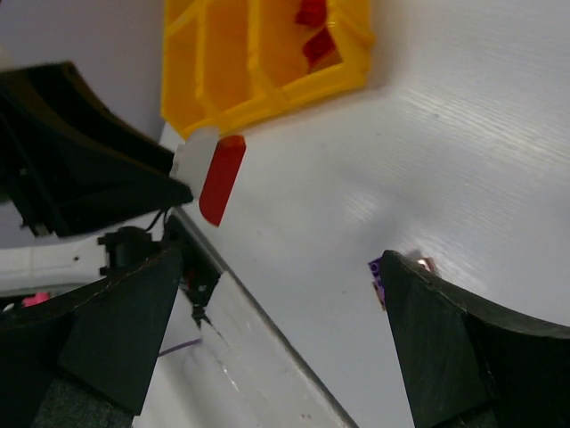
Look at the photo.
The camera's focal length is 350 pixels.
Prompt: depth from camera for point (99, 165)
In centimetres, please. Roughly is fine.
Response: Looks like 21 cm.

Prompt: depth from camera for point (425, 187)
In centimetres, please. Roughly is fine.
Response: Looks like 34 cm.

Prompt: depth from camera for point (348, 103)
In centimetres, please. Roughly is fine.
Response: Looks like 41 cm.

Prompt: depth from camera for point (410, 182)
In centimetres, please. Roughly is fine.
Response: Looks like 35 cm.

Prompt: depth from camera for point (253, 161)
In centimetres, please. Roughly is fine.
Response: Looks like 53 cm.

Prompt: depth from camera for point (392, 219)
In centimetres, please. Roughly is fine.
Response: Looks like 36 cm.

